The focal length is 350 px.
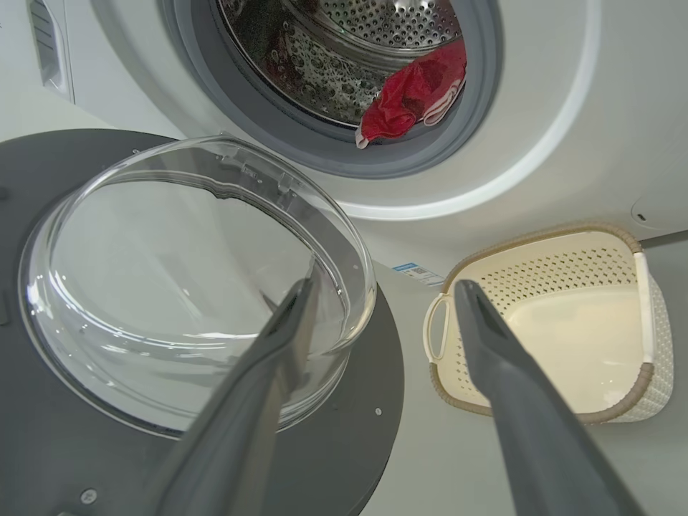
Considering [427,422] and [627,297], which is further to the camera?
[427,422]

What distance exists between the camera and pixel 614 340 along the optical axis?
16.69 inches

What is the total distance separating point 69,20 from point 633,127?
51.5 cm

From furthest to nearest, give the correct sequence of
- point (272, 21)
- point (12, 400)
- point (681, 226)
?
1. point (272, 21)
2. point (681, 226)
3. point (12, 400)

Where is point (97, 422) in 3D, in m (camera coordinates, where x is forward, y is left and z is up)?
(0.211, 0.147, -0.097)

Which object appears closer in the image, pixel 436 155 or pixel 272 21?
pixel 436 155

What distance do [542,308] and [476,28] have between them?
41.1 cm

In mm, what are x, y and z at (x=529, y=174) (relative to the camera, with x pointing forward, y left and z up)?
(373, -199, 91)

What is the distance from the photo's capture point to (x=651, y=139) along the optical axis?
0.977 feet

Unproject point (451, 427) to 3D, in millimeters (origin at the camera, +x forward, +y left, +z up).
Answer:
(574, -183, -288)

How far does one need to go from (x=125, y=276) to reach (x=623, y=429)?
20.80 inches

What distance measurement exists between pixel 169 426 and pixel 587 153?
41.9cm

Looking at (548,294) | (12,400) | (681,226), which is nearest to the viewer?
(12,400)

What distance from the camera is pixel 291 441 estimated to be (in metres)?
0.27

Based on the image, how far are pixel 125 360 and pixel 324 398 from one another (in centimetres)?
16.0

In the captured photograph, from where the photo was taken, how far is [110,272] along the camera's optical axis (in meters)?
0.25

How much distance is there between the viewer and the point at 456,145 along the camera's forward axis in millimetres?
392

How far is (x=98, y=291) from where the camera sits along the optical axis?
0.24 m

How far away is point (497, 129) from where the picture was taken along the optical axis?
14.16 inches

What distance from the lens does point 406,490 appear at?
0.59 metres

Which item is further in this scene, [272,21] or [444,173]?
[272,21]

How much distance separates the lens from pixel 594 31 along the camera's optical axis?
0.25 meters

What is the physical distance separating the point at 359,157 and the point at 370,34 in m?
0.38
